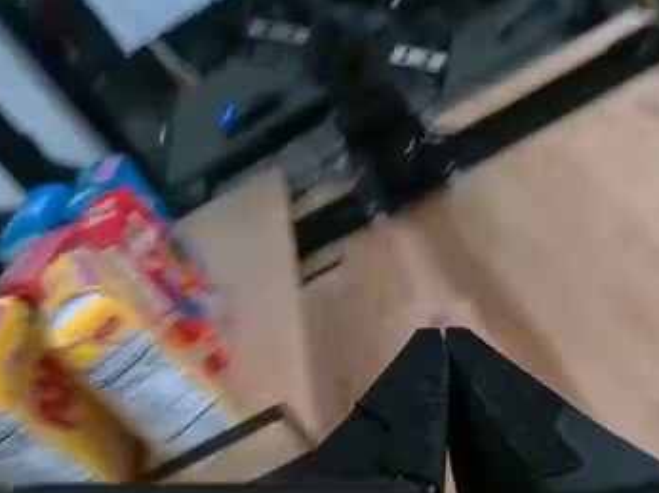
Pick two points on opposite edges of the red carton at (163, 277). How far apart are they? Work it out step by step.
Actual span ~ 12.6 cm
Edges: (92, 200), (219, 337)
Span in the image = sqrt((219 - 92)**2 + (337 - 200)**2) = 187 px
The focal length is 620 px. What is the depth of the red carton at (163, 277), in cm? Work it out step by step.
Distance from the camera = focal length * actual span / span in the image = 620 * 12.6 / 187 = 41.8 cm
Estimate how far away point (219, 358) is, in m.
0.432
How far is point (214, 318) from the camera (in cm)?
44.8
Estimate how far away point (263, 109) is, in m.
1.107
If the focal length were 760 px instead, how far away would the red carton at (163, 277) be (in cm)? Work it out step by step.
Distance from the camera = focal length * actual span / span in the image = 760 * 12.6 / 187 = 51.2 cm
